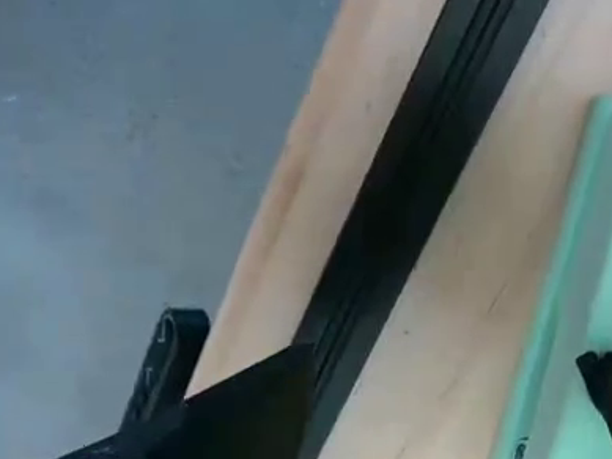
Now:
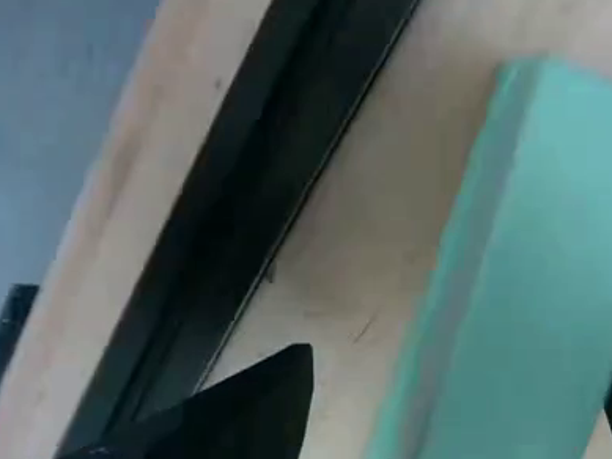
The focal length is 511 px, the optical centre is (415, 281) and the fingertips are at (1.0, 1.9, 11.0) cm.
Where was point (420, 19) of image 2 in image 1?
[517, 71]
